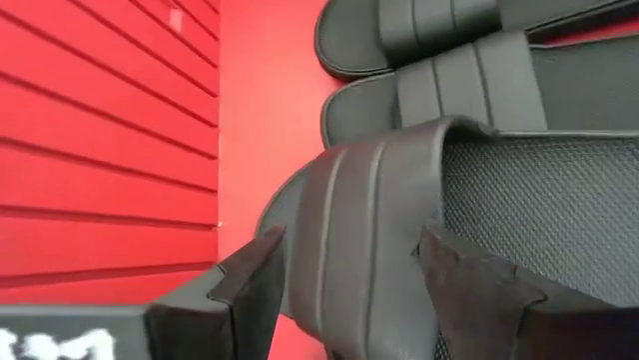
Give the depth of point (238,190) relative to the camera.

28.8 centimeters

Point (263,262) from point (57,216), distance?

15.7 centimeters

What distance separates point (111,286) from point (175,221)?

6.6 centimeters

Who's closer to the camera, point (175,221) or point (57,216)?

point (57,216)

